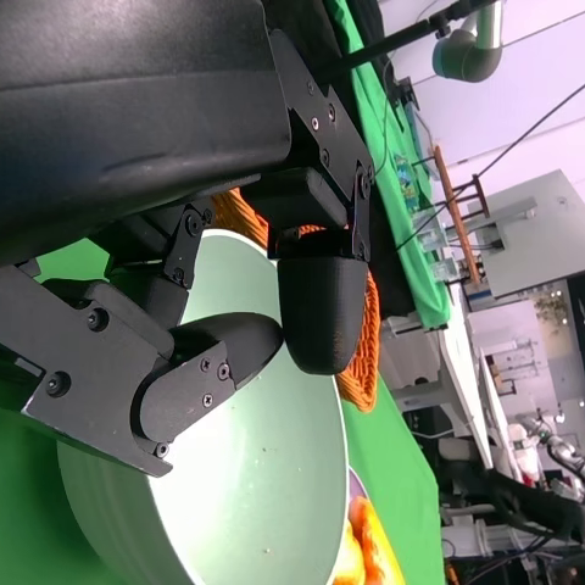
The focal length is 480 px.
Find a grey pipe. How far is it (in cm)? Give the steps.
Pixel: (468, 55)
Endpoints: (440, 40), (501, 41)
Span in pixels = sqrt((501 - 440)^2 + (41 - 40)^2) = 61 px
True span: about 17.6 cm
Depth = focal length * true span / span in pixels = 480 * 17.6 / 61 = 138.5 cm
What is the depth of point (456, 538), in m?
2.647
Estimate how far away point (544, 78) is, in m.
1.741
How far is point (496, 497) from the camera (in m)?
1.956
